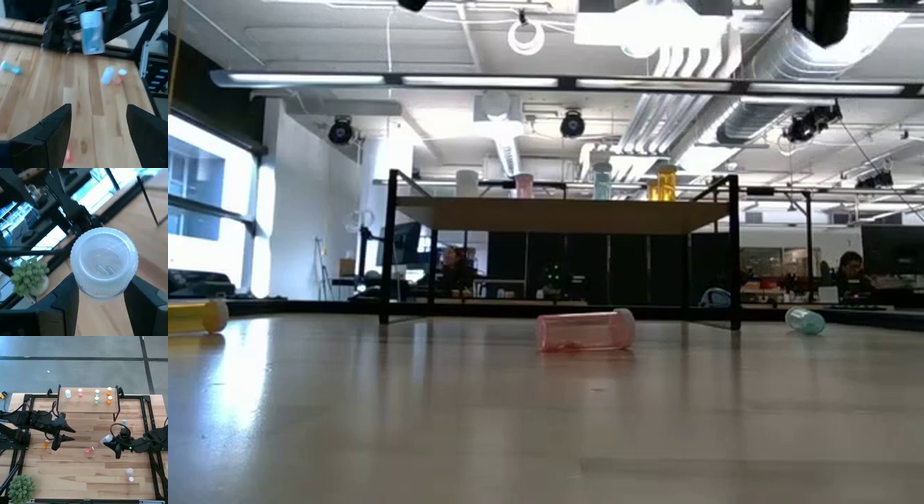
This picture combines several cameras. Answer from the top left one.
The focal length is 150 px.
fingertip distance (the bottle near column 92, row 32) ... 138 millimetres.
